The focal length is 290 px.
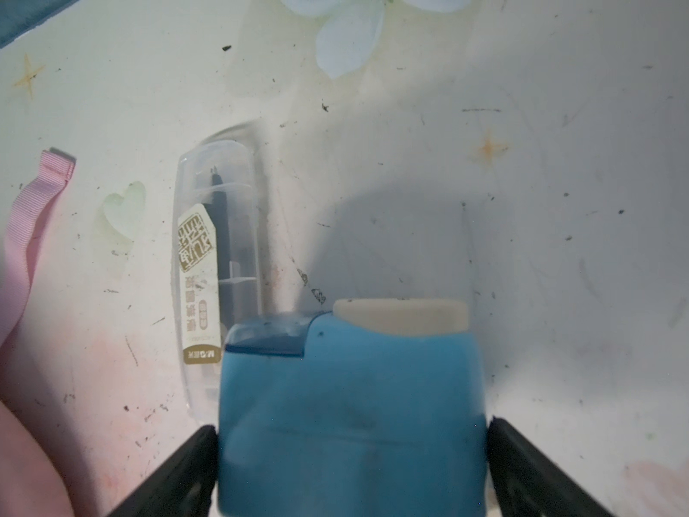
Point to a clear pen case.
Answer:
[219, 268]

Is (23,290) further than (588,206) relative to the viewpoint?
Yes

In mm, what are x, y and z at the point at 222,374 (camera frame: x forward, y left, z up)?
(89, 37, -34)

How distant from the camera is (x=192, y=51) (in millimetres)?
185

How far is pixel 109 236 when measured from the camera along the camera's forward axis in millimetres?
185

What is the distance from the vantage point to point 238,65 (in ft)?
0.574

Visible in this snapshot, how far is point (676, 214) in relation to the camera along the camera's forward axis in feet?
0.380

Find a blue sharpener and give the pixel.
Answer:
(349,403)

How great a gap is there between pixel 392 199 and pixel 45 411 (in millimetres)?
246

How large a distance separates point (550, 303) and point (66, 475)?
0.928 feet

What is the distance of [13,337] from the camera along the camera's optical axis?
19.6 centimetres

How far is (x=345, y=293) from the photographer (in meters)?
0.145

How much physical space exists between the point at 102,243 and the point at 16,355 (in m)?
0.095

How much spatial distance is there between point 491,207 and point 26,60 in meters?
0.331

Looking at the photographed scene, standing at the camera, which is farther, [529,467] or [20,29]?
[20,29]

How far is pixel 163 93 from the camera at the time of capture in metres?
0.186

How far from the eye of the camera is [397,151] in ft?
0.480

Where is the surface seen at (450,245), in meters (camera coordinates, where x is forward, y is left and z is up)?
(0.135, -0.050, 0.005)
